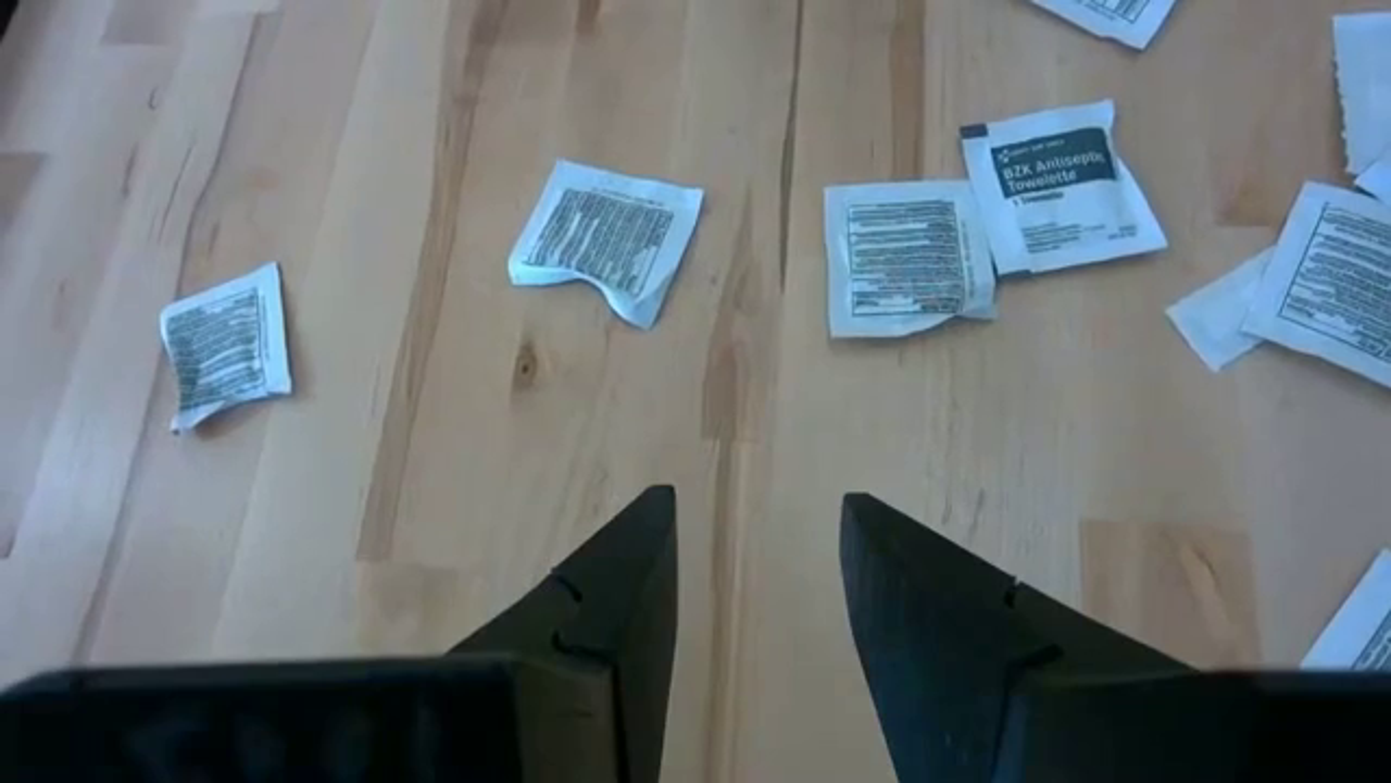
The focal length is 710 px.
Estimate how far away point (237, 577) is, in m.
0.23
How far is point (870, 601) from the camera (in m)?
0.09
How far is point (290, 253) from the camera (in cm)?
26.2
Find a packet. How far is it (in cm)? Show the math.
Pixel: (1066, 207)
Edges: (980, 205), (1132, 174)
Apparent size = sqrt((1132 - 980)^2 + (205 - 174)^2) = 155 px
Real size ≈ 4.7 cm
Depth = focal length * real size / apparent size = 710 * 4.7 / 155 = 21.5 cm
